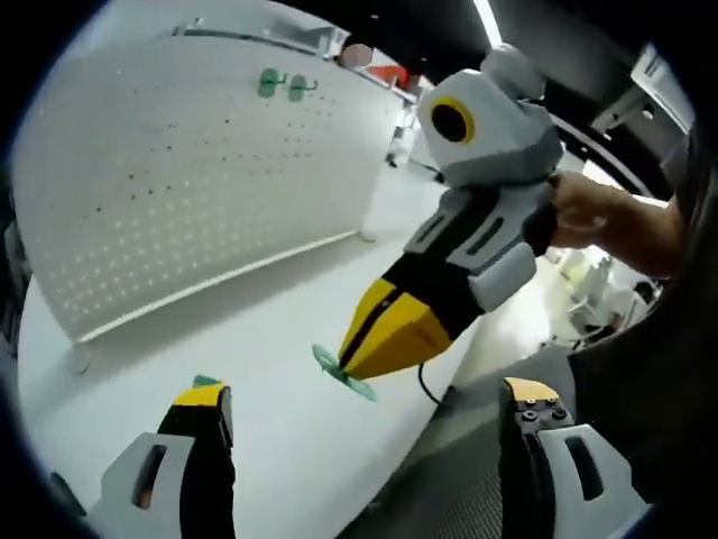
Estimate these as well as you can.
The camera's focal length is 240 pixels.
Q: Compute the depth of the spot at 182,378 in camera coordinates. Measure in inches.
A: 8
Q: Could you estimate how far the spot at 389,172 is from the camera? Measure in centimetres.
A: 156
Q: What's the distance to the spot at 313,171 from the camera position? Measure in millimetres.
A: 396
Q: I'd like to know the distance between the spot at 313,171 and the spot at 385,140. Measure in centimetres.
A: 22
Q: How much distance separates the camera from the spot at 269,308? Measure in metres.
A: 0.35
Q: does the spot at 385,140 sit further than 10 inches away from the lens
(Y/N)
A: Y
